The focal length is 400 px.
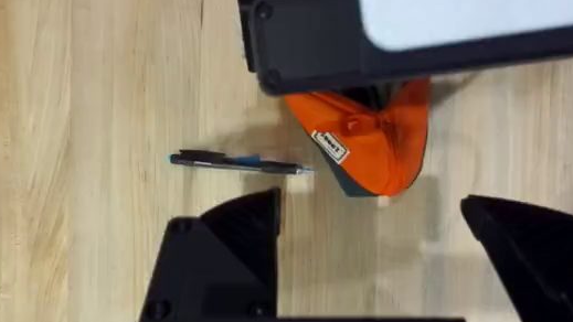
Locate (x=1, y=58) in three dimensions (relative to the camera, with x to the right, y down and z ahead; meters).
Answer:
(-0.300, -0.107, 0.426)

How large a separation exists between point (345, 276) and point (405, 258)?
0.062m

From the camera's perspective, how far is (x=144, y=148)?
16.28 inches

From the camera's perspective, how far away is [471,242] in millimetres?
389

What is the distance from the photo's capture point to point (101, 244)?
415 mm

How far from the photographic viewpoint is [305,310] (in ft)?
1.311

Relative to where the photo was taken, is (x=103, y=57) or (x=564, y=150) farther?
(x=103, y=57)

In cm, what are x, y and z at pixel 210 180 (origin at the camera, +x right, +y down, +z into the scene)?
(-7.8, 2.0, 40.8)

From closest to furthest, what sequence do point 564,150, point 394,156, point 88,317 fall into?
point 394,156 < point 564,150 < point 88,317

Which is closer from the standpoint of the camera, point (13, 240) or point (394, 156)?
point (394, 156)

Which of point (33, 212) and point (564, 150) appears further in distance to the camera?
point (33, 212)

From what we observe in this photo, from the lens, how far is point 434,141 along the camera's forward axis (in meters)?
0.394

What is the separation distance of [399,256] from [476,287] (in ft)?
0.260

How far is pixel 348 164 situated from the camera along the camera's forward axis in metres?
0.354

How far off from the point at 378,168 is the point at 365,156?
0.047 feet

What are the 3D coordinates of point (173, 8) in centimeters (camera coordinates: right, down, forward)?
(-11.4, -15.5, 41.4)

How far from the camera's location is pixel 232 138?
407 mm

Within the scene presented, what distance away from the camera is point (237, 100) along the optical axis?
408mm

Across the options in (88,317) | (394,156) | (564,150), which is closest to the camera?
(394,156)

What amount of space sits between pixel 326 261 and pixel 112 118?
26.4cm

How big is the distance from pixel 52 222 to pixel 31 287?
74 millimetres

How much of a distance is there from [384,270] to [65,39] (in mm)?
403

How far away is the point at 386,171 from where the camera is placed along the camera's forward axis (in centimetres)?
33.2
